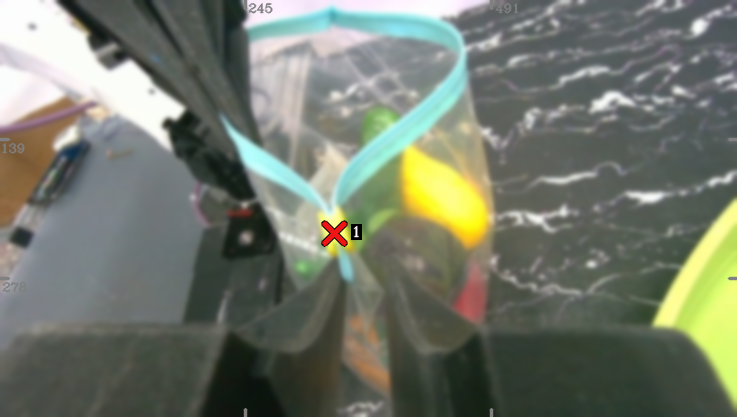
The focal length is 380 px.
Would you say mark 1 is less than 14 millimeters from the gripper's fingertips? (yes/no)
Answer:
No
